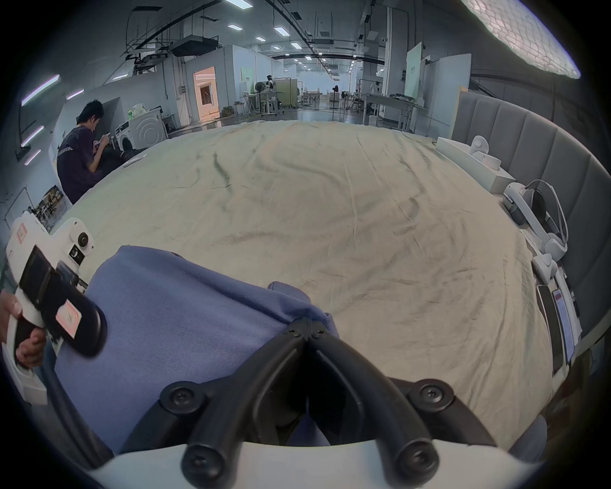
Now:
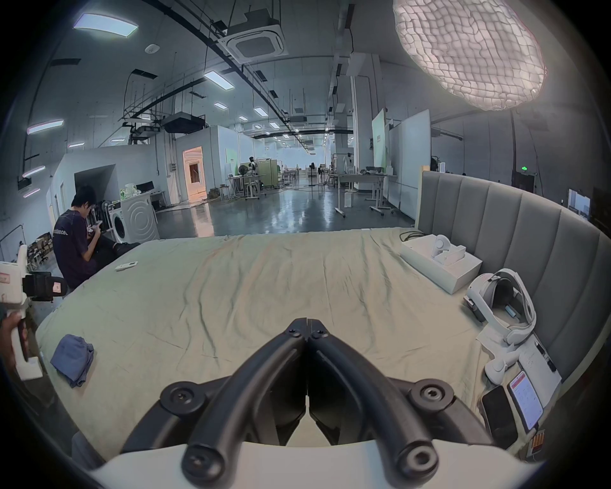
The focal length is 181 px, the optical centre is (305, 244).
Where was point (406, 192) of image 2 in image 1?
[435, 126]
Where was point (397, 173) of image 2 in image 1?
[428, 107]
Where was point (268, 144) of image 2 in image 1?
[288, 66]
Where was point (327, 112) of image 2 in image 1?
[357, 39]
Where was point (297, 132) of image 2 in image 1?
[321, 55]
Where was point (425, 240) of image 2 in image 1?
[461, 144]
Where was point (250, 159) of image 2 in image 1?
[268, 77]
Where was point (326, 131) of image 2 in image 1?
[354, 57]
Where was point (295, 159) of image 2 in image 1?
[316, 83]
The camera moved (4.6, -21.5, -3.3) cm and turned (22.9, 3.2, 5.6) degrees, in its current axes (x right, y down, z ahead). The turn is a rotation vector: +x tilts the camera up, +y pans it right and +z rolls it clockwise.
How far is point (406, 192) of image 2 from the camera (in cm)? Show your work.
In image 1: (435, 126)
Lens distortion: too large to triangulate
Depth ≈ 296.1 cm
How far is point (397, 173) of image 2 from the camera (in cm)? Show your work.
In image 1: (428, 107)
Lens distortion: too large to triangulate
Depth ≈ 329.6 cm
